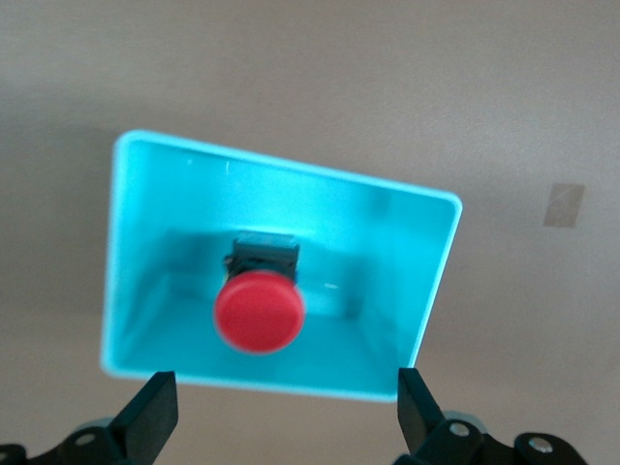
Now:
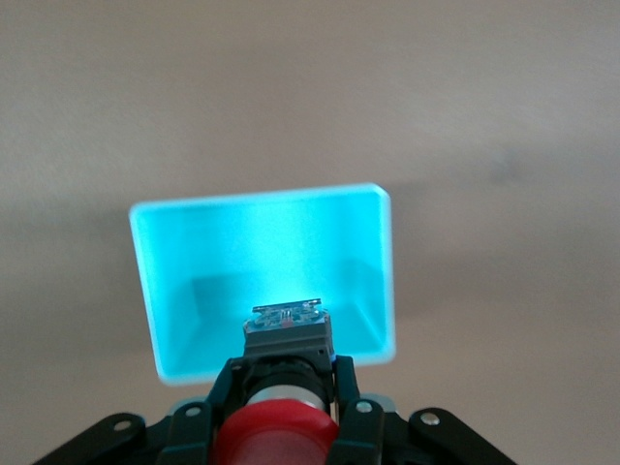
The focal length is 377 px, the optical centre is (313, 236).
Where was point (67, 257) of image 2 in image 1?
[11, 169]
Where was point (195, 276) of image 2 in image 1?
[176, 233]
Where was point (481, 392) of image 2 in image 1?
hidden
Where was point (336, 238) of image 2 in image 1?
[355, 228]
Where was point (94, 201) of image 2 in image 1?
[64, 106]
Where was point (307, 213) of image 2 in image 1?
[330, 190]
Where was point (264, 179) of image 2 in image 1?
[292, 136]
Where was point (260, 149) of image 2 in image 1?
[296, 97]
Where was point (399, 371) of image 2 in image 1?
hidden
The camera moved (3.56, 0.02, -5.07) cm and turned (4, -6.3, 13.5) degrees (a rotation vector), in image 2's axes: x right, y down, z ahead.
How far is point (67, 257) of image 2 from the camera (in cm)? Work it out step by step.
Same point in image 1: (11, 169)
Lens distortion: small
Corrected for the turn = (11, 169) rotated by (-4, 6.3, -13.5) degrees = (71, 261)
Shift in x = 71 − 67 = 4 px, too small to triangulate
Depth by eye ≈ 27.4 cm
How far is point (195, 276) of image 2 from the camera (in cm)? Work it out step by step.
Same point in image 1: (176, 233)
Lens distortion: small
Corrected for the turn = (176, 233) rotated by (-4, 6.3, -13.5) degrees = (226, 285)
Shift in x = 226 − 195 = 31 px
Pixels from centre = 226 − 313 = -87 px
Depth = (focal length × move right − pixels from centre × move ahead) / shift = (377 × 3.56 − (-87) × (-5.07)) / 31 = (1342.12 − 441.09) / 31 = 901.03 / 31 = 29.1 cm
